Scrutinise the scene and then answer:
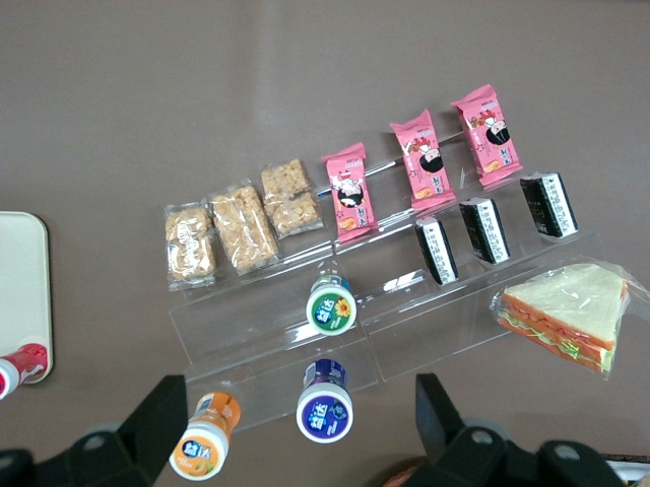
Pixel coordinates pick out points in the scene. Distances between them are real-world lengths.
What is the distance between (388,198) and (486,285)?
0.652 ft

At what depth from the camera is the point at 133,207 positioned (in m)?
0.582

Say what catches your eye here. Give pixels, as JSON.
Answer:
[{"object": "clear acrylic stand", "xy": [305, 340]}]

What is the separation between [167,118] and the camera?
0.568 m

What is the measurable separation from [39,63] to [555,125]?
75.3 centimetres

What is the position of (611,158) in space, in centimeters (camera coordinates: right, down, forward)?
(41.6, -12.6, 57.1)

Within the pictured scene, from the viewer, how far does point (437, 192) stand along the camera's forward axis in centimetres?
51.3

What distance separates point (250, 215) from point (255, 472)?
0.421 meters

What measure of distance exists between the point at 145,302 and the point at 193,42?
392mm

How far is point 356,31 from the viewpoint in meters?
0.554

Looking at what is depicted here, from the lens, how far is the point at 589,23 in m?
0.551

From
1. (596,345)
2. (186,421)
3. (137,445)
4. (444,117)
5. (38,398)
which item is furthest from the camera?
(38,398)

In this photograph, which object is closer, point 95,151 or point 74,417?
point 95,151

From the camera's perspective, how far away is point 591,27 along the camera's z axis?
1.811 ft

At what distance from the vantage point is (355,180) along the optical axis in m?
0.511

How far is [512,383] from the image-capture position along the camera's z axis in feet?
2.006

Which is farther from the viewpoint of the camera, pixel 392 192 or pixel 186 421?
pixel 392 192

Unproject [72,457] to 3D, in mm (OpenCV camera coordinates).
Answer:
(-61, 50, 92)
